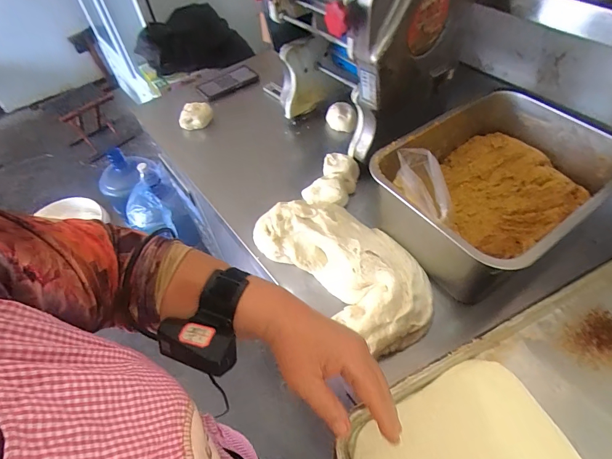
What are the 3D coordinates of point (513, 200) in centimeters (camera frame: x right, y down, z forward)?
(36.3, -5.1, 62.0)

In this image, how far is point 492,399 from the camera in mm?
366

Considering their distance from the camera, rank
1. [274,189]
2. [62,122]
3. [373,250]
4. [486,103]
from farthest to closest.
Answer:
[62,122] > [274,189] > [486,103] > [373,250]

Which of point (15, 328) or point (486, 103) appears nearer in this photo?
point (15, 328)

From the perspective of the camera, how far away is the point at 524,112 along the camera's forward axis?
2.136 ft

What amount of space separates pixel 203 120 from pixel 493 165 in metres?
0.64

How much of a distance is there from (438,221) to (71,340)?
16.04 inches

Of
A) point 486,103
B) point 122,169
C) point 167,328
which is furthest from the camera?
point 122,169

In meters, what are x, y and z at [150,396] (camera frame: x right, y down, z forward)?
(-0.100, 0.107, 0.227)

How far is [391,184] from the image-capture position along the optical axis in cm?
52.0

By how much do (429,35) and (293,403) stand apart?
3.663 ft

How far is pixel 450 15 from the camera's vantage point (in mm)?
578

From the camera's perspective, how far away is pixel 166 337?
311 mm

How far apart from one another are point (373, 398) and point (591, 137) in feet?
1.89

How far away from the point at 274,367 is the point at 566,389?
1021mm

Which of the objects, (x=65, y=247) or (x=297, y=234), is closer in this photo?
(x=65, y=247)

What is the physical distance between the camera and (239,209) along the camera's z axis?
3.296 feet

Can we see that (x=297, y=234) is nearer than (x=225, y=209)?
Yes

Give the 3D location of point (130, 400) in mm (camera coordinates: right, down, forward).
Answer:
(-106, 103, 214)

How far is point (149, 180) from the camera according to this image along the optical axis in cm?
125.3

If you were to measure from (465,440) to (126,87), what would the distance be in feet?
7.68

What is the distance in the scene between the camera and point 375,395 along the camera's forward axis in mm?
289

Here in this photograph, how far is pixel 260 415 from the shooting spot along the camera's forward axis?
1180mm
